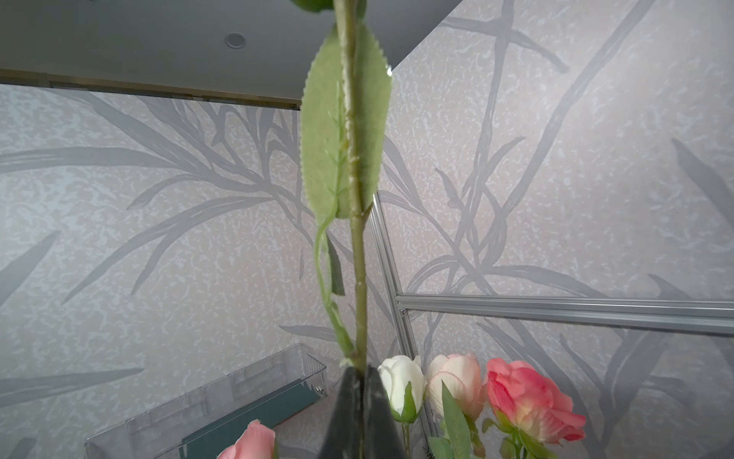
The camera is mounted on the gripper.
Judging by the image, how wide do you think the pink bloom @ (523,394) is in mm?
around 48 millimeters
How far from the camera would you say the pink bloom @ (523,394) is in mm?
around 226 millimeters
